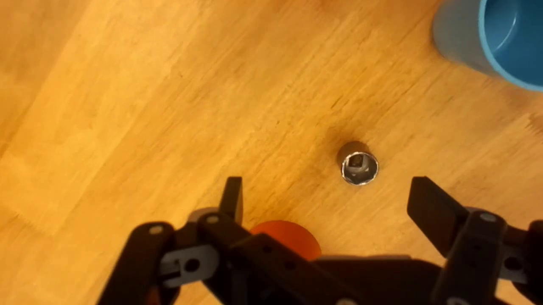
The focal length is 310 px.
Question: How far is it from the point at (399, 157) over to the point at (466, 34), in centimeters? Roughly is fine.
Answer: 11

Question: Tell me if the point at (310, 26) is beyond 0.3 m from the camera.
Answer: No.

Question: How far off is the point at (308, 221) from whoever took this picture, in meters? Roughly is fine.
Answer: 0.27

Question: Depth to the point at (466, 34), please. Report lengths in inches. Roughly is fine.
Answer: 6

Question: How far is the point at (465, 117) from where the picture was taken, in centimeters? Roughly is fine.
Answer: 23

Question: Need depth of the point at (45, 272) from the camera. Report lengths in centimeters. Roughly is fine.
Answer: 32

